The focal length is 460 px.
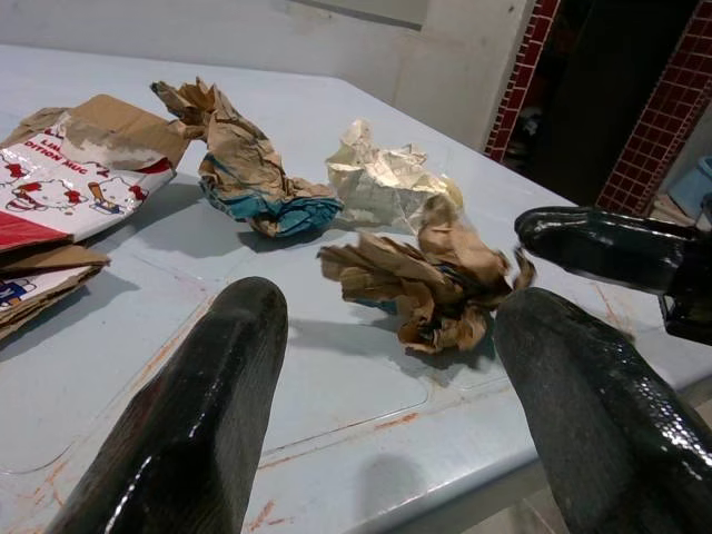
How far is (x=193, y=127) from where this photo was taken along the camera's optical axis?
25.6cm

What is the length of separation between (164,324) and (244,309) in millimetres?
130

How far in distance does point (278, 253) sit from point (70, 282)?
0.107 metres

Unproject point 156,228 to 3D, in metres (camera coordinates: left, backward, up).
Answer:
(0.120, -0.259, 0.022)

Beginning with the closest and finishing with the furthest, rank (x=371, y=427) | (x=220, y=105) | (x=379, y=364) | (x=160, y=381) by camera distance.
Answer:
1. (x=160, y=381)
2. (x=371, y=427)
3. (x=379, y=364)
4. (x=220, y=105)

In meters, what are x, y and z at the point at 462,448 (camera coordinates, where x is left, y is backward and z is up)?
(-0.037, -0.169, -0.069)

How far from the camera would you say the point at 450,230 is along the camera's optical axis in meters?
0.220

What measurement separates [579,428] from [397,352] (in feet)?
0.462

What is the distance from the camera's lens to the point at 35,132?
10.21 inches

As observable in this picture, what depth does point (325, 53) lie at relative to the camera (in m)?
0.849

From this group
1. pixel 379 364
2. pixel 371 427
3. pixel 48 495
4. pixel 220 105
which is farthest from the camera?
pixel 220 105

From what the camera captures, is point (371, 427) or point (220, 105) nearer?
point (371, 427)

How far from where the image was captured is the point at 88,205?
0.239 m

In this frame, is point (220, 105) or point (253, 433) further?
point (220, 105)

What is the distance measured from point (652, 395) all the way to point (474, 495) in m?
0.118

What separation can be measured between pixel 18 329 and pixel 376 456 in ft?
0.485

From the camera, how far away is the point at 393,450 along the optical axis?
0.163 meters

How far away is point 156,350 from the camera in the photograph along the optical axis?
0.593ft

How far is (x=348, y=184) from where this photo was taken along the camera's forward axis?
29.8 cm

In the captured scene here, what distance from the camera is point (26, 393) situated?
15.2cm

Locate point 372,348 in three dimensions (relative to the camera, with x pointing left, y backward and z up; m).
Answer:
(-0.004, -0.208, -0.038)

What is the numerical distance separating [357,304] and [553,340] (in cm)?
16.0

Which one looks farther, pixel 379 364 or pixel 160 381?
pixel 379 364
